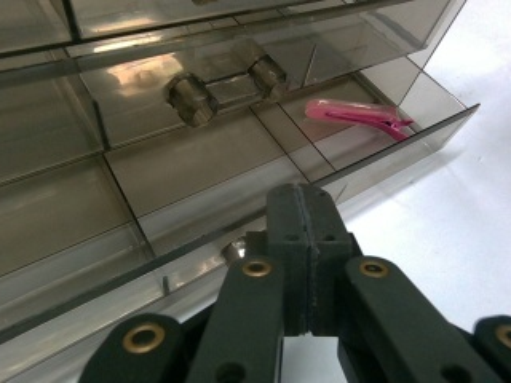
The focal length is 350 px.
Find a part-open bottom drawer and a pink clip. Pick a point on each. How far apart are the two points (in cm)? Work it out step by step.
Part-open bottom drawer: pixel (243, 171), depth ≈ 15.6 cm
Pink clip: pixel (358, 117), depth ≈ 18.0 cm
Gap in the image plane ≈ 6.5 cm
Depth gap = 18.0 - 15.6 = 2.4 cm
Distance = sqrt(gap in the image plane^2 + depth gap^2) = sqrt(6.5^2 + 2.4^2) = 6.9 cm
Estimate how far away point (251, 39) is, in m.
0.098
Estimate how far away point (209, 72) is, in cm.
9.7
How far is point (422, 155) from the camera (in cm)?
17.2
